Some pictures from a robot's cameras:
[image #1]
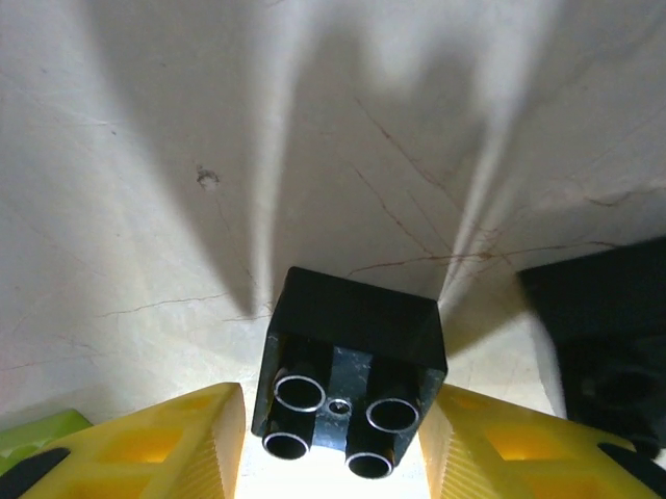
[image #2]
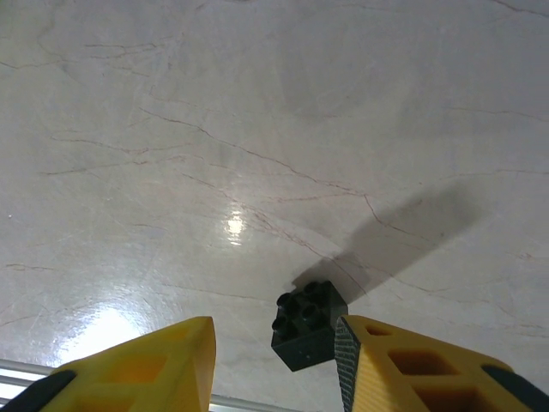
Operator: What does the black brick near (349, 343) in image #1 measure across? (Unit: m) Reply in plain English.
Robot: In reality, the black brick near (349, 343) in image #1 is 0.032 m wide.
